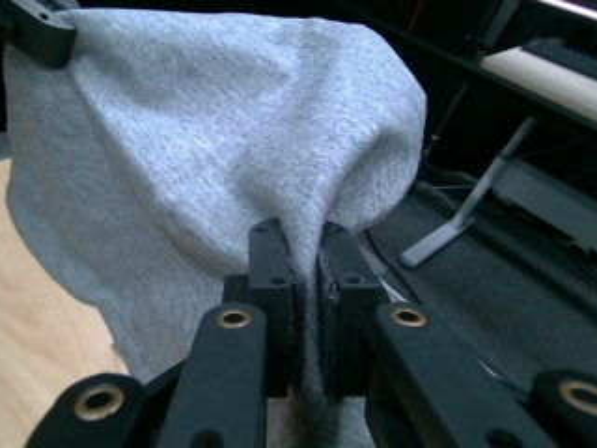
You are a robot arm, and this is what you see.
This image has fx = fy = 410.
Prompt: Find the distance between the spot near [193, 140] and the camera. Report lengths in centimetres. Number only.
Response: 15.7

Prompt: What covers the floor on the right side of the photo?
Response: Dark grey carpet

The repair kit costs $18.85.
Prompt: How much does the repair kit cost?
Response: The repair kit costs $18.85.

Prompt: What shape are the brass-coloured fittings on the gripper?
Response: They are round rings with a hole in the middle.

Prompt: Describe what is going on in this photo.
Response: A black gripper is pinching a piece of heathered grey fabric between its jaws, and another black part touches the fabric at the upper left. A light wooden surface shows at the lower left. On the right, a metal desk leg stands on a dark floor.

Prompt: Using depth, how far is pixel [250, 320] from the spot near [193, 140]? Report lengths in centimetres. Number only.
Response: 10.7

